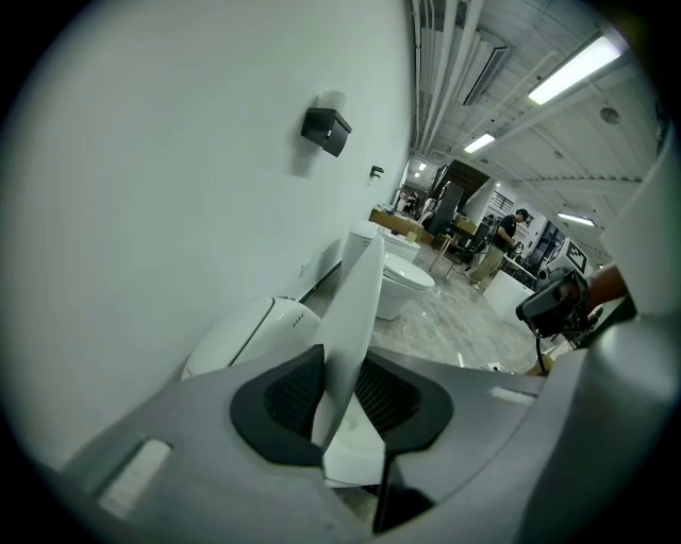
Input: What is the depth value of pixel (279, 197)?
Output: about 51.5 cm
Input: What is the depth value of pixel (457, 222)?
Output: about 397.0 cm
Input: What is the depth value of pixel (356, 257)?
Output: about 108.1 cm
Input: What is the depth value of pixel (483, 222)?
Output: about 374.2 cm
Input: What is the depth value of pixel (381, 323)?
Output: about 125.3 cm
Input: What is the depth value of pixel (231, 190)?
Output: about 33.6 cm
